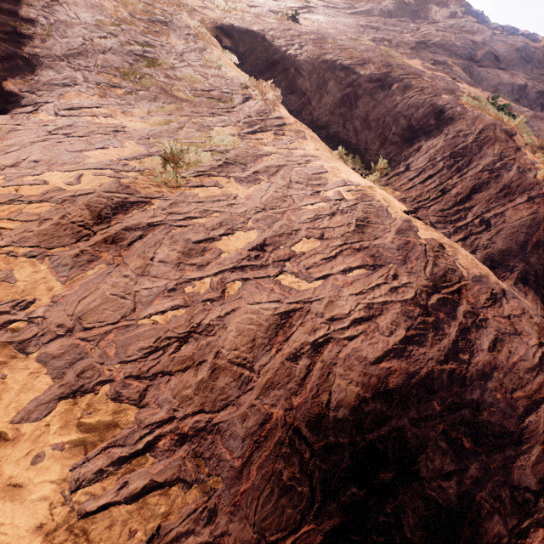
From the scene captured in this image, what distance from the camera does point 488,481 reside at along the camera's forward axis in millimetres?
3244

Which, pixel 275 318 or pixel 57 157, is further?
pixel 57 157

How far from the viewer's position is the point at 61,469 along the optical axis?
247 centimetres

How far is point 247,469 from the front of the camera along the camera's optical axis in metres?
2.87

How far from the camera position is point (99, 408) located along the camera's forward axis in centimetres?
279

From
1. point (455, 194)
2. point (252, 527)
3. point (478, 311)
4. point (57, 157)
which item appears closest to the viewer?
point (252, 527)

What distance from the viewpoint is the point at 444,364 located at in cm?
354

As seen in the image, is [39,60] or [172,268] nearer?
[172,268]

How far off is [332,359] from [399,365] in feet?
2.83

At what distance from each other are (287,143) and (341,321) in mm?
5517

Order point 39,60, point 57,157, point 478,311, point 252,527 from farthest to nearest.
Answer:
point 39,60
point 57,157
point 478,311
point 252,527

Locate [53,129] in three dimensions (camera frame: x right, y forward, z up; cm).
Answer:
(-423, 527, 276)

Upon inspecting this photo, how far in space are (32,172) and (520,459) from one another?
7854mm

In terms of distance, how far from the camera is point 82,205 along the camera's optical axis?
13.6 feet

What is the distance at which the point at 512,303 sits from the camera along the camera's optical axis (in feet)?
14.2

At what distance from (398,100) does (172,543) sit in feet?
42.4

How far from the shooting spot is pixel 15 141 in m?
4.93

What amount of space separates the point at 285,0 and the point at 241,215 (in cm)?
2301

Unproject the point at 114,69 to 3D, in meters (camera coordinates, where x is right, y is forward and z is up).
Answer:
(-3.95, 6.81, 5.08)

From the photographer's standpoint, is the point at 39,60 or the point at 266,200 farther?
the point at 39,60

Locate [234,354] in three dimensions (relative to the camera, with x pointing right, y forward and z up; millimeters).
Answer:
(-467, 3355, -1012)

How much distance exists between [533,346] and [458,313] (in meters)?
1.06

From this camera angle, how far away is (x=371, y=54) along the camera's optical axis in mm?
11352
